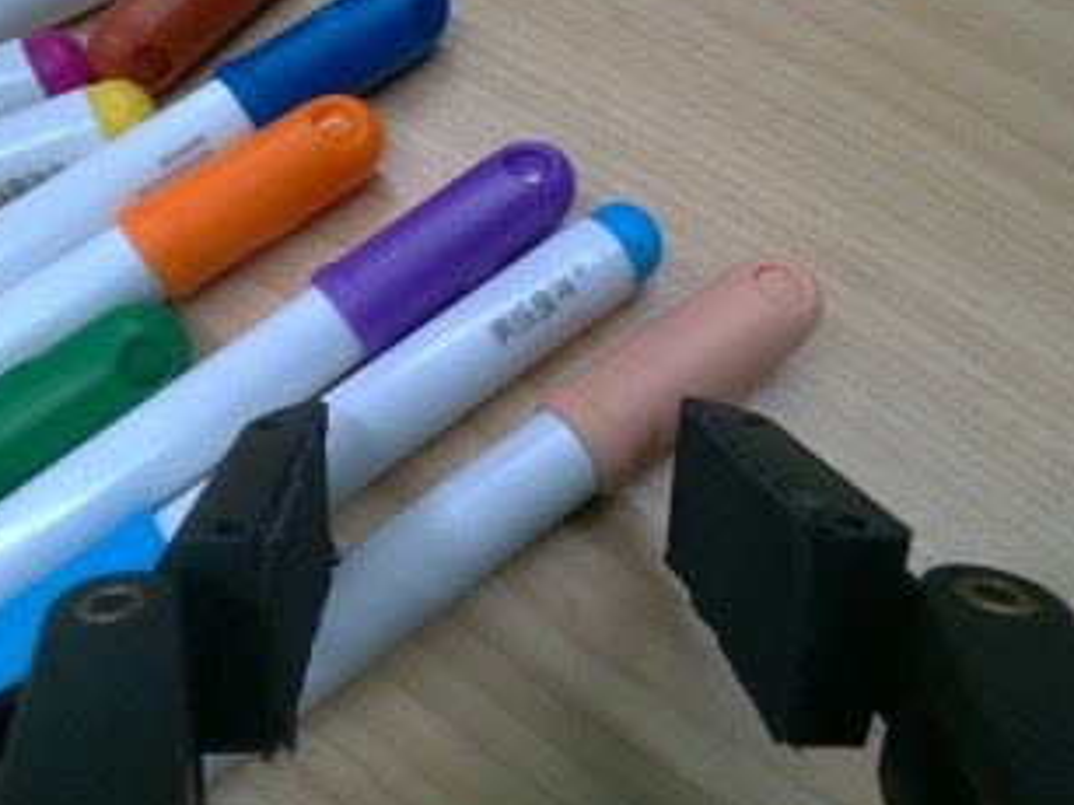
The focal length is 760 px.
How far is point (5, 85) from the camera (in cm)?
13.9
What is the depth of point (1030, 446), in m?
0.119
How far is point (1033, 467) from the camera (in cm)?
11.8
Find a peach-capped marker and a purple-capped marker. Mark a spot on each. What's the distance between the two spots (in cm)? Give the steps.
Peach-capped marker: pixel (641, 393), depth ≈ 11.3 cm
Purple-capped marker: pixel (439, 246), depth ≈ 12.1 cm
Difference in the image plane ≈ 3.8 cm
Depth difference = 12.1 − 11.3 = 0.8 cm
Total distance = √(difference in the image plane² + depth difference²) = √(3.8² + 0.8²) = 3.9 cm
